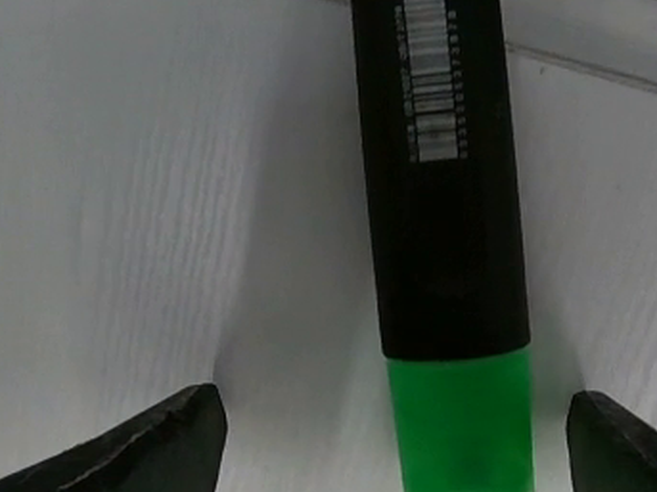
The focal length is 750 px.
Find which of the highlighter @ (443,198) and point (150,387) lies farther from the camera. point (150,387)
From the camera's point of view, is point (190,73) more than 20 cm away? (yes/no) no
which is nearer, point (439,370) or point (248,481) point (439,370)
What distance separates point (228,161) from the camera? approximately 14.7 cm
Give the 3D distance separating point (248,83) and the highlighter @ (443,198). approximately 4.4 cm
